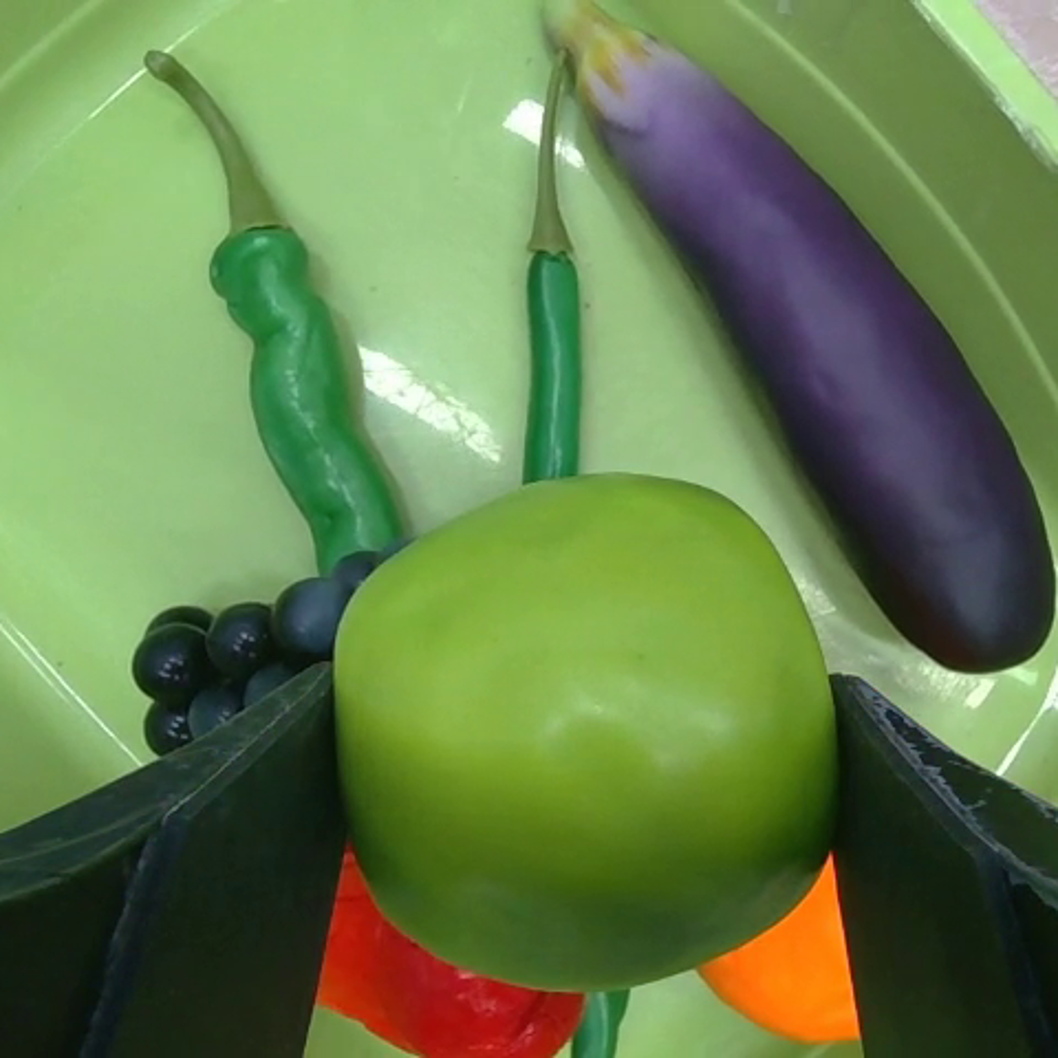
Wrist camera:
Question: Do you know how wide the green fruit is? Use a full sentence.
Answer: The estimated width of the green fruit is 2.5 inches.

Question: How far into the scene is the green fruit, counting from the camera? Use a full sentence.
Answer: The estimated depth of the green fruit from the camera is 4.3 inches.

